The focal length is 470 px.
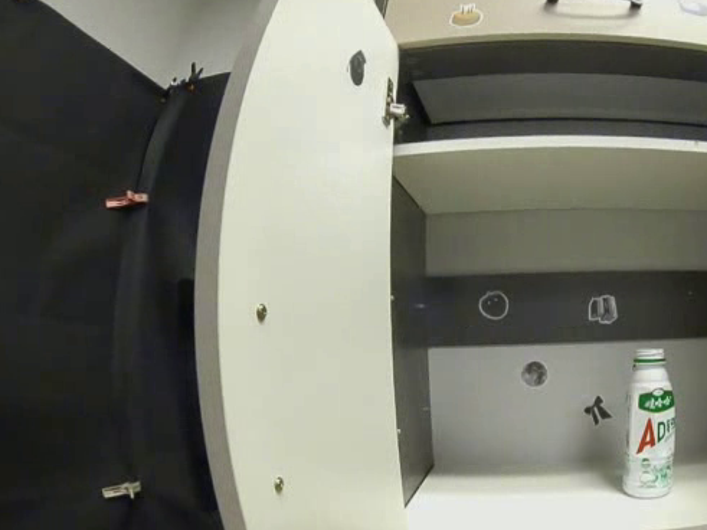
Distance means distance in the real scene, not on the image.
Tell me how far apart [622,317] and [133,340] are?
1.007 meters

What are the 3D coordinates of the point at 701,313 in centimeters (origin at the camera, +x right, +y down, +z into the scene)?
(53.0, 6.7, 55.7)

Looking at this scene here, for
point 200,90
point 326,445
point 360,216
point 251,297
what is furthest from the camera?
point 200,90

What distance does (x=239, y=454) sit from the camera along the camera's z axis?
0.640 feet

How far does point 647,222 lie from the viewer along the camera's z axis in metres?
0.620

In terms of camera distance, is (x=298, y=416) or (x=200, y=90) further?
(x=200, y=90)

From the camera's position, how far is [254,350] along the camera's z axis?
0.740 feet

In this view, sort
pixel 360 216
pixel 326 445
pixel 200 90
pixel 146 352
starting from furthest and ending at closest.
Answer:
pixel 200 90 → pixel 146 352 → pixel 360 216 → pixel 326 445

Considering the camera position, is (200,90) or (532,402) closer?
(532,402)

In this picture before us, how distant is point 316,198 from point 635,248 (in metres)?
0.551

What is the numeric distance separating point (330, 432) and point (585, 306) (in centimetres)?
50.3

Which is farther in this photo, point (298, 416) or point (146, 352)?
point (146, 352)

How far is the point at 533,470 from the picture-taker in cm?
56.6

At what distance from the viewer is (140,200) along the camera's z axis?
1.067 metres

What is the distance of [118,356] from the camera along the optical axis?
951mm

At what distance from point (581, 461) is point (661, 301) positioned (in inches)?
12.47

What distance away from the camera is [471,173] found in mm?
547

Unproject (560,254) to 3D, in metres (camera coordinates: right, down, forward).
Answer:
(0.314, -0.026, 0.657)

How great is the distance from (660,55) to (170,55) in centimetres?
136.5

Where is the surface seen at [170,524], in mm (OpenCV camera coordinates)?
(-487, 630, 866)

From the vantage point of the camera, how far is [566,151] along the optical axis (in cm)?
45.5

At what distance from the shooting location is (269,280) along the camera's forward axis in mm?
247

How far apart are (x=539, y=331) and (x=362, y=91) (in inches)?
18.64
